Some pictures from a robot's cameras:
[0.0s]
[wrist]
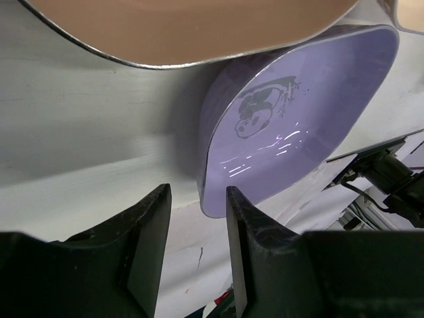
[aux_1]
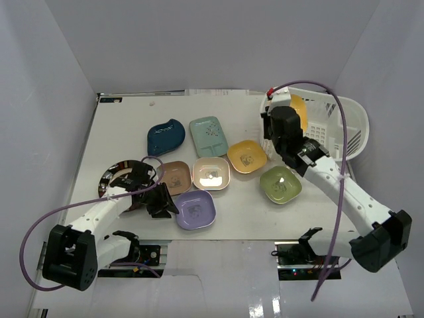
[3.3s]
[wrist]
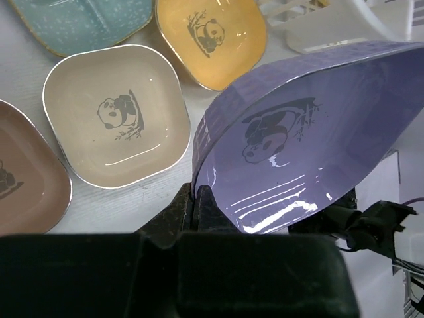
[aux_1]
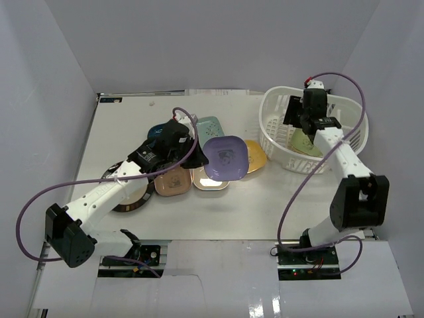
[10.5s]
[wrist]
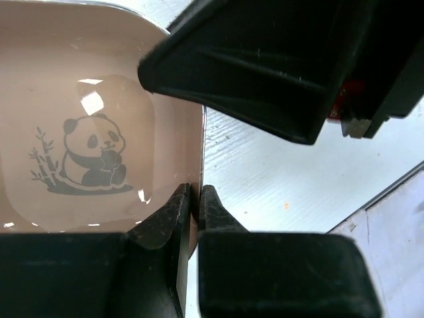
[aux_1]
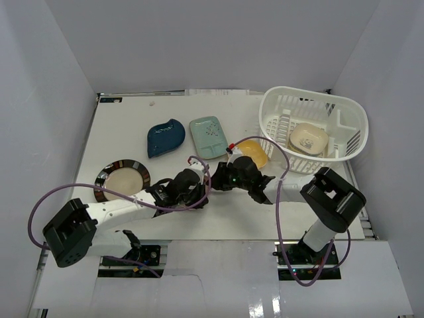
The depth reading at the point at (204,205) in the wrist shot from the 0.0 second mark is seven inches.
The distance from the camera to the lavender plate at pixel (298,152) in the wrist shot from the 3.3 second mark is eight inches.
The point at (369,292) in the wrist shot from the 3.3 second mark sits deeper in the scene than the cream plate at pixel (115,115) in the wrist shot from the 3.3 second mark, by fourteen inches.
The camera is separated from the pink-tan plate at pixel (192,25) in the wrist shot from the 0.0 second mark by four inches.
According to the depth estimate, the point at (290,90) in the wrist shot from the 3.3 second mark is six inches from the camera.
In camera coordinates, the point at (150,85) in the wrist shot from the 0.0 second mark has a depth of five inches.
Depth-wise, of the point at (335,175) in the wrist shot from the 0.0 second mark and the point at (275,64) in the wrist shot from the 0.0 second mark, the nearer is the point at (275,64) in the wrist shot from the 0.0 second mark.
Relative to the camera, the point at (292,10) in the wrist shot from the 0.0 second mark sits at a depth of four inches.
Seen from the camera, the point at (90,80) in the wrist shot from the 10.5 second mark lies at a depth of six inches.
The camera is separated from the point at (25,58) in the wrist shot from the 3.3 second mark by ten inches.
